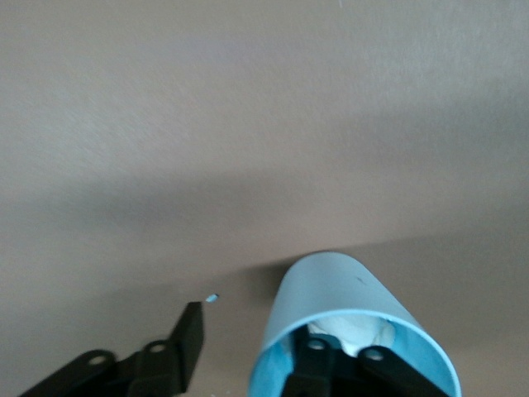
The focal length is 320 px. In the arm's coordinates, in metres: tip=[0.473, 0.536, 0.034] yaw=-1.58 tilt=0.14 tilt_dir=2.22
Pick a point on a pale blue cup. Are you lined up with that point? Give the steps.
Pale blue cup: pixel (331, 301)
Spot straight below the gripper: (255, 283)
Offset right in the image: about 0.040 m
Offset up in the image: about 0.026 m, ignoring height (the point only appears below the landing spot because of the viewpoint)
Image right, in the arm's axes = (cos(yaw), sin(yaw)) = (cos(-1.58), sin(-1.58)) = (-0.009, -1.000)
Image up, in the arm's axes = (-sin(yaw), cos(yaw)) = (1.000, -0.009)
Move = offset right * image right + offset up * image up = 0.040 * (-0.009, -1.000) + 0.026 * (1.000, -0.009) = (0.026, -0.040) m
Goal = tip + move = (0.473, 0.536) + (0.026, -0.040) = (0.499, 0.496) m
Distance to move = sqrt(0.026^2 + (-0.040)^2) = 0.048 m
Lined up (within 0.02 m)? 0.048 >= 0.02, so no
